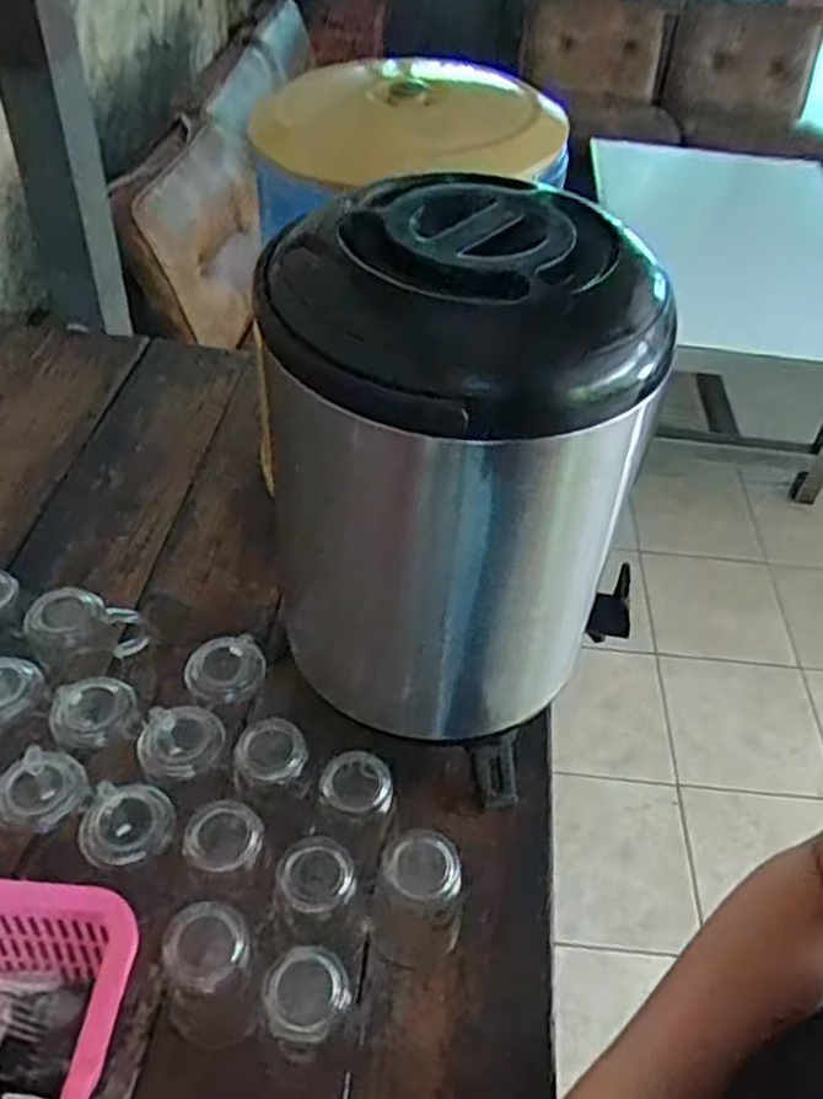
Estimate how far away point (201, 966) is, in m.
0.515
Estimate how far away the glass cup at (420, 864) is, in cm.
59.4
